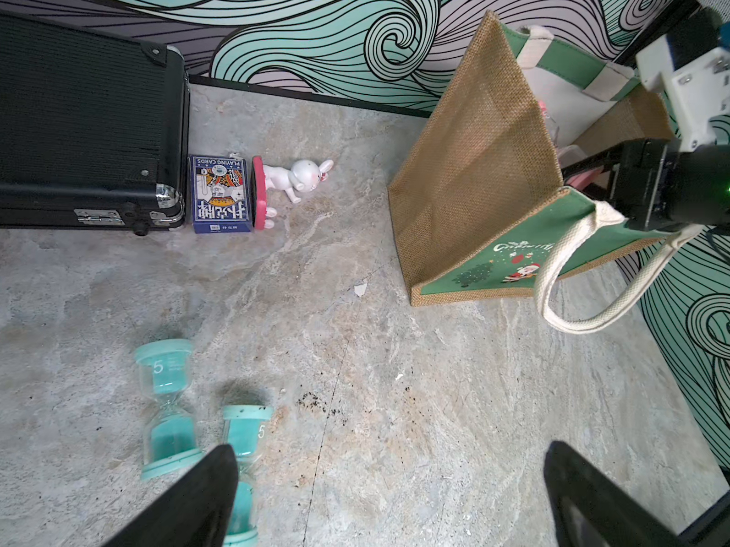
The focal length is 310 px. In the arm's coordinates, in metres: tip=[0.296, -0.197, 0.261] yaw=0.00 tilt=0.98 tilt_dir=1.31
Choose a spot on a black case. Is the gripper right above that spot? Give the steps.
Black case: at (52, 117)
Where the gripper would land: (298, 446)
Error right in the image ~ -0.259 m
Error up in the image ~ 0.253 m
Image right, in the arm's axes = (cos(yaw), sin(yaw)) = (cos(0.00), sin(0.00)) = (1.000, 0.000)
Image up, in the arm's axes = (-sin(yaw), cos(yaw)) = (0.000, 1.000)
Move = error right * image right + error up * image up = -0.259 * (1.000, 0.000) + 0.253 * (0.000, 1.000) = (-0.259, 0.253) m
New position = tip + move = (0.296, -0.197) + (-0.259, 0.253) = (0.037, 0.056) m
Length of the move = sqrt((-0.259)**2 + 0.253**2) = 0.362 m
Lined up (within 0.02 m)? 0.362 >= 0.02, so no
